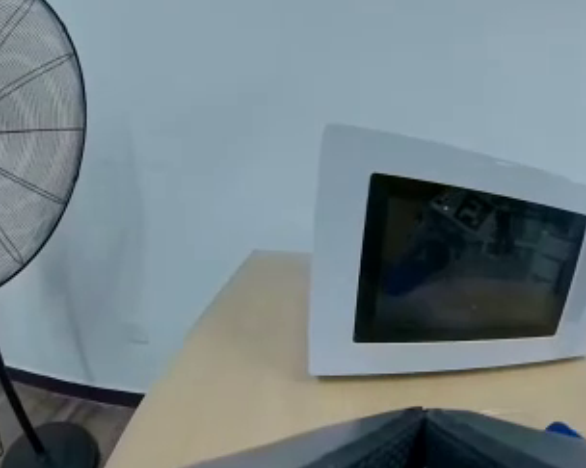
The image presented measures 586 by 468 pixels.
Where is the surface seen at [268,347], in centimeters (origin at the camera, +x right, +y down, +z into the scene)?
(-3.7, 14.2, 37.5)

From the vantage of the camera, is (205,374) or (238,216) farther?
(238,216)

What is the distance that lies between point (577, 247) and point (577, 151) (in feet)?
3.633

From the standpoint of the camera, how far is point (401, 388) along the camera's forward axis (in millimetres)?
274

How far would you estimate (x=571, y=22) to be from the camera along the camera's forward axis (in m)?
0.764

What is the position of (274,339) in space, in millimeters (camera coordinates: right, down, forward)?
(-30, 140, 395)

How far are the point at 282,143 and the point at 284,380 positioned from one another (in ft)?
2.629

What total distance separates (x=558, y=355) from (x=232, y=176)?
98.6 cm

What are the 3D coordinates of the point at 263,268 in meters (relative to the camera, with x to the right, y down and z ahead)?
(-0.071, 0.081, 0.724)

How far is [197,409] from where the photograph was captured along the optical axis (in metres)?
0.266

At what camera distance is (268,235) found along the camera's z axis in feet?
3.324

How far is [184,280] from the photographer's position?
107.0cm

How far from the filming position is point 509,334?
258mm

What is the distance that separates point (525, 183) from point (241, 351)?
37.9 cm

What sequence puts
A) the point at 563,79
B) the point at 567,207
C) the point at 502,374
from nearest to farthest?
the point at 567,207 < the point at 502,374 < the point at 563,79

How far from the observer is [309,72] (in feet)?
3.089

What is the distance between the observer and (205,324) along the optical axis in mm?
436

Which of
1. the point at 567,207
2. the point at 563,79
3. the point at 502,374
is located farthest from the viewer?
the point at 563,79

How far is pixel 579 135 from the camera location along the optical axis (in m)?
0.816

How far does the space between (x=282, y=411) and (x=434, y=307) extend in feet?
0.596

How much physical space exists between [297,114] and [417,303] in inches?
33.03

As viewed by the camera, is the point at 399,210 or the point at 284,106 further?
the point at 284,106
